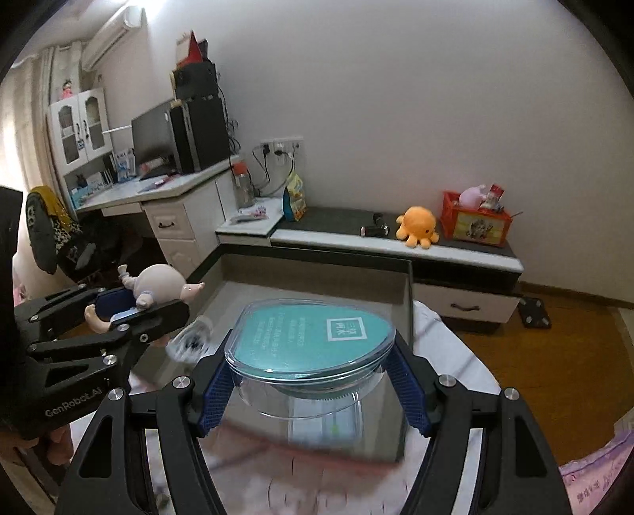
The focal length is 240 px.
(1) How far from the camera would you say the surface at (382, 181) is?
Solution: About 1.134 meters.
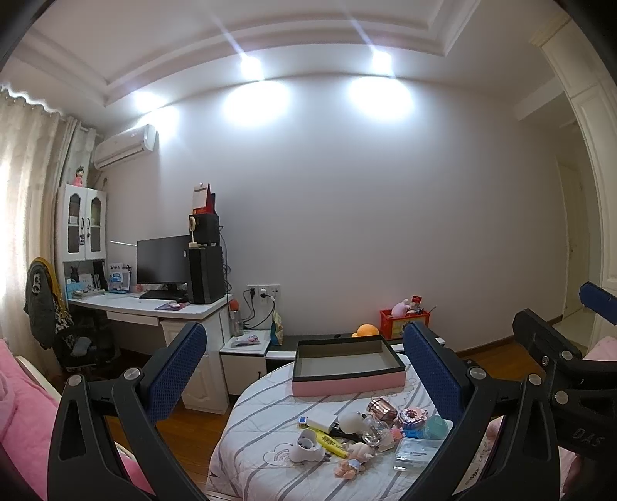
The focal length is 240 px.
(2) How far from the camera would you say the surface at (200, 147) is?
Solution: About 1.729 meters.
